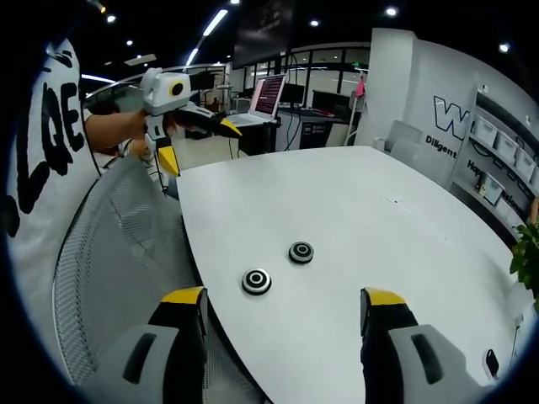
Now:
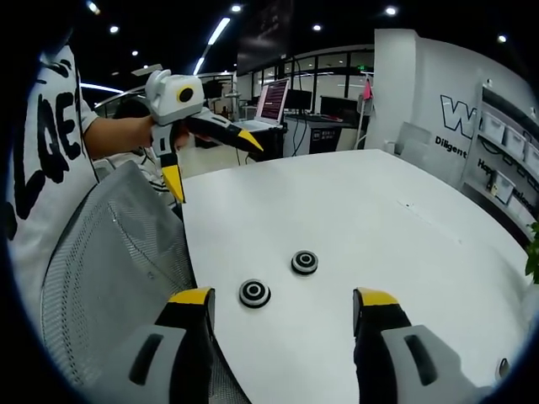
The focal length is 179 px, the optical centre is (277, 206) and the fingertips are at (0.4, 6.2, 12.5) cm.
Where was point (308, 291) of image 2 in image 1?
[306, 280]
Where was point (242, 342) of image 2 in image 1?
[247, 327]
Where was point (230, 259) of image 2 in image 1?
[230, 249]
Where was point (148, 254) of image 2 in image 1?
[149, 247]
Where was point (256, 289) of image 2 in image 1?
[258, 277]
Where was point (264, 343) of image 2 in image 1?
[267, 328]
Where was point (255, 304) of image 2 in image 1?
[258, 291]
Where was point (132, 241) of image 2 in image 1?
[133, 235]
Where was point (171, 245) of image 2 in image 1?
[171, 236]
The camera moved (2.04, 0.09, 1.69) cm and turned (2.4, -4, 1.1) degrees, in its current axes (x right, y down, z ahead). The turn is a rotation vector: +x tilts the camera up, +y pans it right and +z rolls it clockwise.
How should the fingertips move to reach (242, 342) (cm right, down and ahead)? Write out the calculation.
In image 1: (247, 327)
Lens distortion: too large to triangulate
Estimated depth ≈ 17.8 cm
Right of the camera ≈ -4.5 cm
Down from the camera ≈ 17.4 cm
Offset = (right, down, depth) - fingertips = (-4.5, 17.4, 17.8) - (0.4, 6.2, 12.5) = (-4.9, 11.2, 5.3) cm
Between the fingers? no
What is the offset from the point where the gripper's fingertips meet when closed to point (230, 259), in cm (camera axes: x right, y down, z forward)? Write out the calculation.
In image 1: (230, 249)
Lens distortion: small
Without the rotation = (230, 249) rotated by (-2.4, 4, -1.1) degrees = (244, 257)
Disparity in x = 244 - 230 = 14 px
Pixels from centre = 244 - 277 = -33 px
Depth = (focal length × move right - pixels from centre × move ahead) / disparity = (179 × 2.04 - (-33) × 1.69) / 14 = (365.16 - (-55.77)) / 14 = 420.93 / 14 = 30.1 cm
Right of the camera ≈ -8.5 cm
Down from the camera ≈ 9.4 cm
Offset = (right, down, depth) - fingertips = (-8.5, 9.4, 30.1) - (0.4, 6.2, 12.5) = (-8.9, 3.2, 17.6) cm
Between the fingers? no
